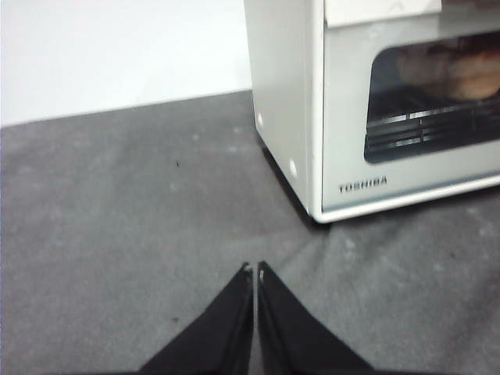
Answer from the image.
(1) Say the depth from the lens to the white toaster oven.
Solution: 245 mm.
